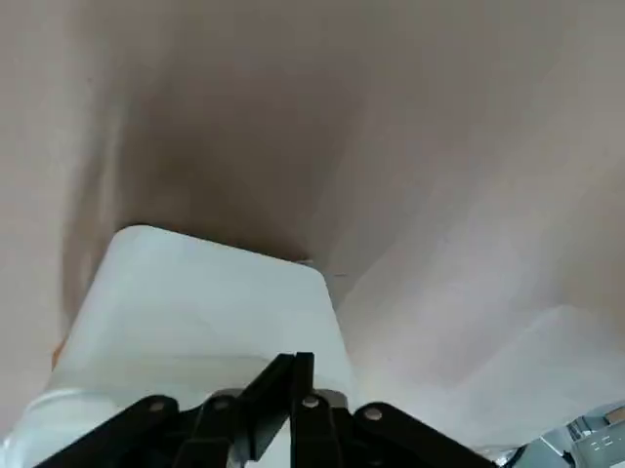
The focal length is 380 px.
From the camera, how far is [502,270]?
0.29m

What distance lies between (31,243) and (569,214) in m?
0.34

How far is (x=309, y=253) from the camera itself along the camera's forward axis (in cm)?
24.7

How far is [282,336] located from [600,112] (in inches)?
8.27

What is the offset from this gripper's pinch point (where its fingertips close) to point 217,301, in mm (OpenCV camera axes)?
(-38, -23, 27)

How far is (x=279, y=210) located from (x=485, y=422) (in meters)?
0.50

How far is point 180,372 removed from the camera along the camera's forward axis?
0.475 feet

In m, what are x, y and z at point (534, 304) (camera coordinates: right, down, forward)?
(0.196, 0.061, 0.333)

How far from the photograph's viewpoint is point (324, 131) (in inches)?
7.45

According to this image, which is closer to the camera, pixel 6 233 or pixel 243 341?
pixel 243 341

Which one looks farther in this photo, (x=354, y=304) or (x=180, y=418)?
(x=354, y=304)

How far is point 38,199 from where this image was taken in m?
0.19

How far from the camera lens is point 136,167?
18.6 cm

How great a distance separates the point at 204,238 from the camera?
0.22 m

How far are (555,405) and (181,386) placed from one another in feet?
1.90

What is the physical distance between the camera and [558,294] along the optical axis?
1.078 ft

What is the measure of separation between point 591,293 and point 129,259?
14.70 inches

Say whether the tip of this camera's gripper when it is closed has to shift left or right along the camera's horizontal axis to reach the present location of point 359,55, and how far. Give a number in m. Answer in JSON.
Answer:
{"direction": "right", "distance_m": 0.029}

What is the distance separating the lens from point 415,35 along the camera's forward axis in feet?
0.54

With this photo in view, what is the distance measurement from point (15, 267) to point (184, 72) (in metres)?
0.16

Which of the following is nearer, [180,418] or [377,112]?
[180,418]

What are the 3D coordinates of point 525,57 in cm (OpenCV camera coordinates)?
(10.1, -8.5, 17.9)

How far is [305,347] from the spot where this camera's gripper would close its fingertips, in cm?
3.0

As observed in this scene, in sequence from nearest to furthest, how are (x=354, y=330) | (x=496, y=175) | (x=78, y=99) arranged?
(x=78, y=99)
(x=496, y=175)
(x=354, y=330)

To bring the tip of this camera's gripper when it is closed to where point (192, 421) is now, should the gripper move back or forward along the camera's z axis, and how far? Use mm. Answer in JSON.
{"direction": "back", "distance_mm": 54}

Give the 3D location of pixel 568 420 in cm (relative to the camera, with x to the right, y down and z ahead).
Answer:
(40.1, 29.2, 59.0)

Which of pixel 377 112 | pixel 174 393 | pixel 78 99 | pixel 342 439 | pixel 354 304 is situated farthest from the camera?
pixel 354 304
